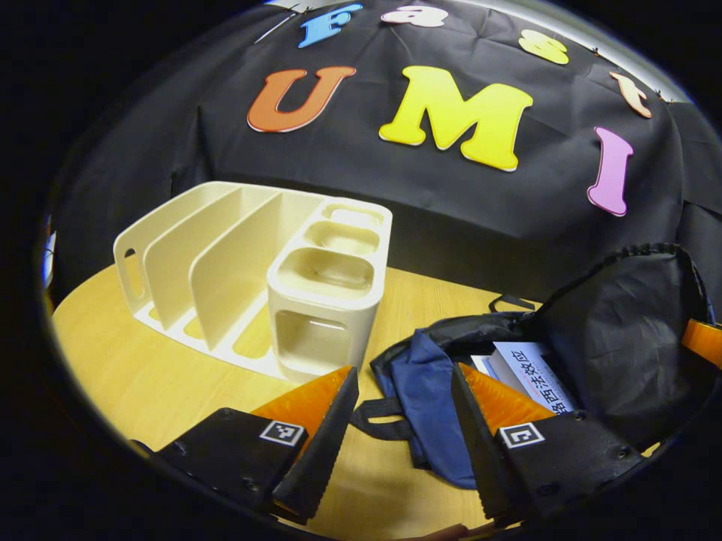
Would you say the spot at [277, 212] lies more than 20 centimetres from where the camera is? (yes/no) yes
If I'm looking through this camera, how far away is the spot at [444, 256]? 55 centimetres.
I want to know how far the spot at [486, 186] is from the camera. 45 centimetres from the camera.
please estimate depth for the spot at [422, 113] Somewhere near 43 centimetres.
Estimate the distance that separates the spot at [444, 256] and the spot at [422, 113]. Approximately 40 centimetres.
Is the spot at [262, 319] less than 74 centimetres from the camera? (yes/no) yes
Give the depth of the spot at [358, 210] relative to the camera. It's about 33 centimetres away.
